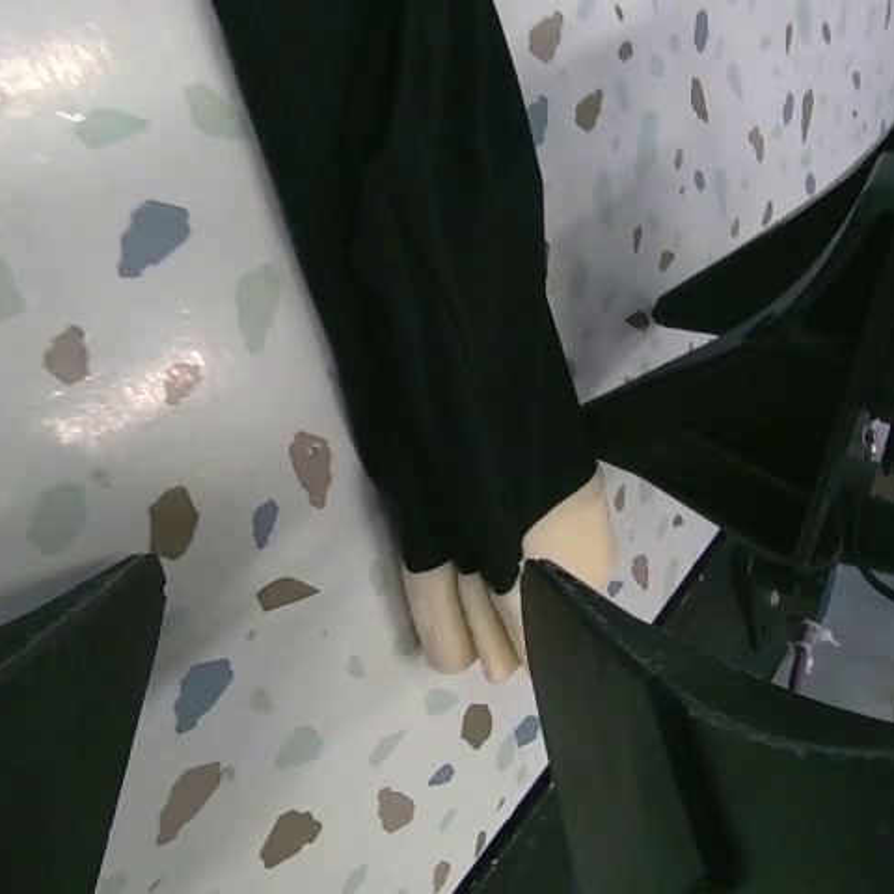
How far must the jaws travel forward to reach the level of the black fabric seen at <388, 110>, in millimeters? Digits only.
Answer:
87
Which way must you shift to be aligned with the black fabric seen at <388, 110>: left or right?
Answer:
right
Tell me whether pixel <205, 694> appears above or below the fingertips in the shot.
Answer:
below
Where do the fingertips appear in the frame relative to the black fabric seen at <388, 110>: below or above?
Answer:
below
